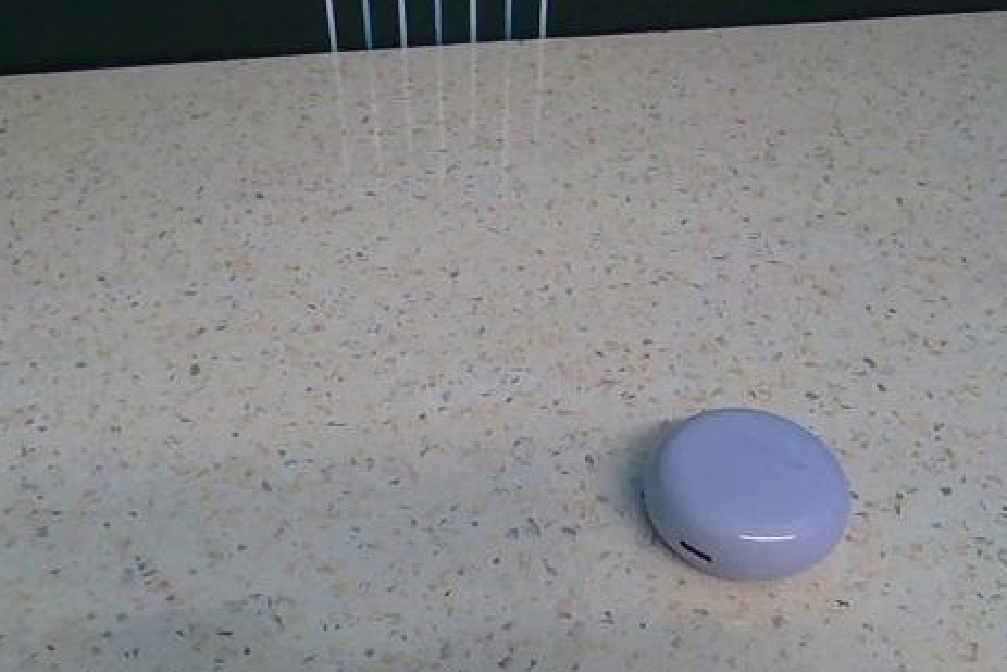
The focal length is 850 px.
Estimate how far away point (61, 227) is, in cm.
33.2
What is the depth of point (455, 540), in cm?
22.0
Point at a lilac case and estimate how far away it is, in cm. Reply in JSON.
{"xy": [747, 490], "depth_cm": 20.3}
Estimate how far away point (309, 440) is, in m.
0.247
